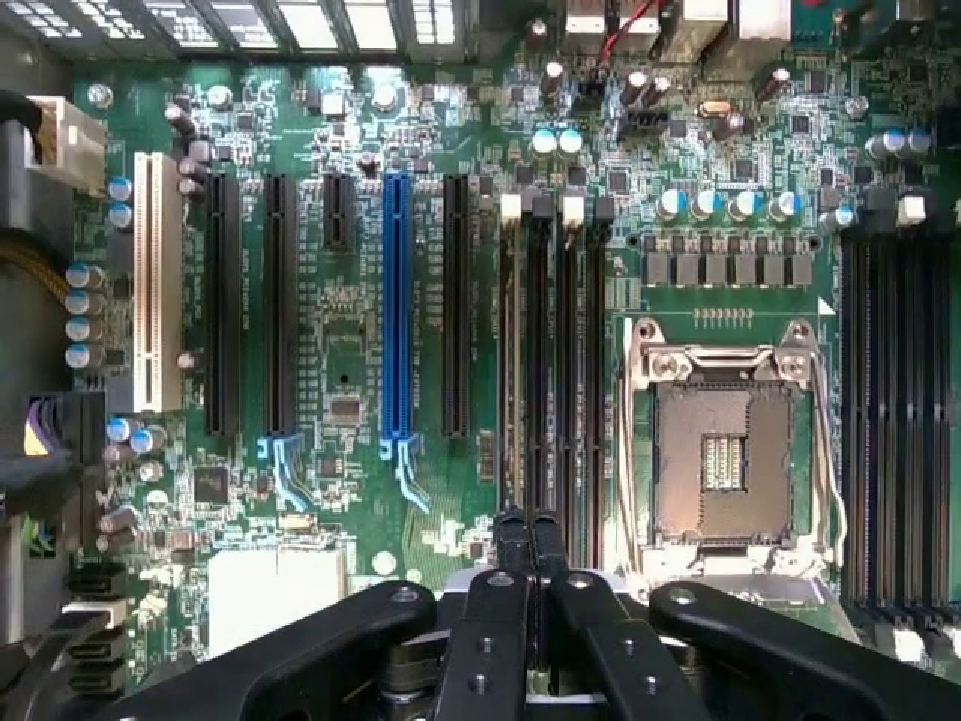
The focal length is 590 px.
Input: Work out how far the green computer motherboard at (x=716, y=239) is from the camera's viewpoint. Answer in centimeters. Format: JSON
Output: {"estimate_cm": 21.2}
